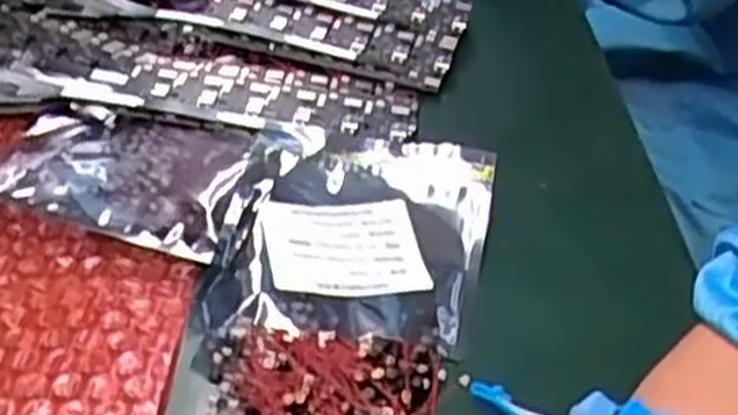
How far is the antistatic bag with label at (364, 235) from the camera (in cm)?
36.7
